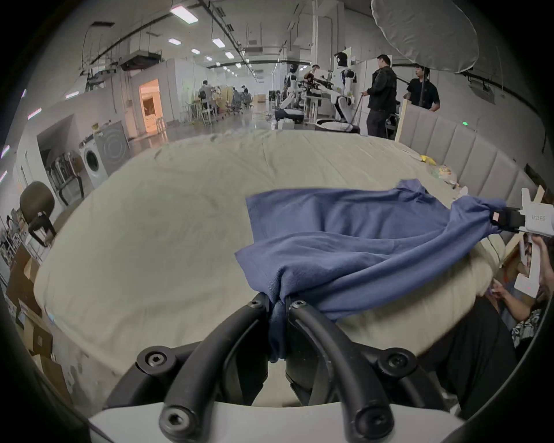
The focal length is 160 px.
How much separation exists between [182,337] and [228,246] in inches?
5.96

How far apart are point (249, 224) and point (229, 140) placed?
2.056ft

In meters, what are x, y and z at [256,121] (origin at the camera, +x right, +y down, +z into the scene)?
(-0.563, -2.777, 3.969)

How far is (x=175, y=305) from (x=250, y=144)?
0.65m

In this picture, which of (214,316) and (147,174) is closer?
(214,316)

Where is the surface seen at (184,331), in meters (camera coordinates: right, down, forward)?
(-0.114, 0.134, 0.152)

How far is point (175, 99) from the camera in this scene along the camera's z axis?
4369 mm

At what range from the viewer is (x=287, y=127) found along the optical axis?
3.03 metres

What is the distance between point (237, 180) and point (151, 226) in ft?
0.78

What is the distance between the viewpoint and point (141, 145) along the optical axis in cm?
331.2

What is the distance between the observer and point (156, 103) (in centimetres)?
419.3

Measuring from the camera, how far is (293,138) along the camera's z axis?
739 millimetres

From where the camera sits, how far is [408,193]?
1.171ft

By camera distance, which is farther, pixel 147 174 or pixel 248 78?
pixel 248 78

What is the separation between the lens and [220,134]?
2.746 feet

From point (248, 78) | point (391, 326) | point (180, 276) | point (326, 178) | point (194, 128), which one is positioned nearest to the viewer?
point (391, 326)

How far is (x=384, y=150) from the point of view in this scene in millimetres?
735

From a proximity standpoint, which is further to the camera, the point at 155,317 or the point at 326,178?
the point at 326,178

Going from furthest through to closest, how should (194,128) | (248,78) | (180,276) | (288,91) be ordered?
(248,78) > (194,128) > (288,91) > (180,276)

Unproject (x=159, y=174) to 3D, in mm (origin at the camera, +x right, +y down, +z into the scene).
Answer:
(-423, -173, 474)

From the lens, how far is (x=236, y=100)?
497.1 centimetres

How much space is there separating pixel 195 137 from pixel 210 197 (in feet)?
2.53

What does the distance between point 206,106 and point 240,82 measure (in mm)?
1664
